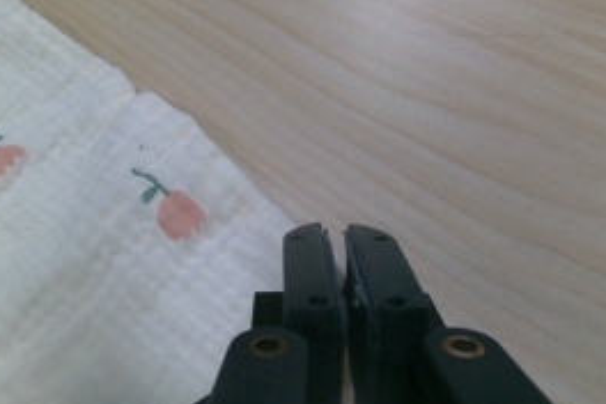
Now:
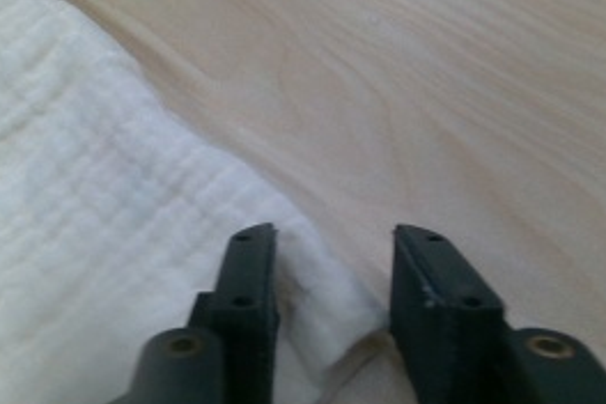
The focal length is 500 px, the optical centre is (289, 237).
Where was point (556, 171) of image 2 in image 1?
out of view
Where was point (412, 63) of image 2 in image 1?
hidden
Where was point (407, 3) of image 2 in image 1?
hidden
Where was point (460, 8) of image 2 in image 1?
hidden
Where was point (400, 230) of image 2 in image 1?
on the gripper
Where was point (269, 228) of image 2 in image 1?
on the gripper
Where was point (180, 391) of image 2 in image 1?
on the gripper
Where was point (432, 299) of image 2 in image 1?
on the gripper
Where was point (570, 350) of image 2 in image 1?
on the gripper
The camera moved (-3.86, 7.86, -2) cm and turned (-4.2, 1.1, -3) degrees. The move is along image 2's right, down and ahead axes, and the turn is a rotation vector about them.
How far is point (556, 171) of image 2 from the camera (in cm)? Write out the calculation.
Same point in image 1: out of view, so can't triangulate
Depth by eye ≈ 12.6 cm
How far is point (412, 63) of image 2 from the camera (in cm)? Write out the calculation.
Same point in image 1: hidden, so can't triangulate
Depth by eye ≈ 14.6 cm
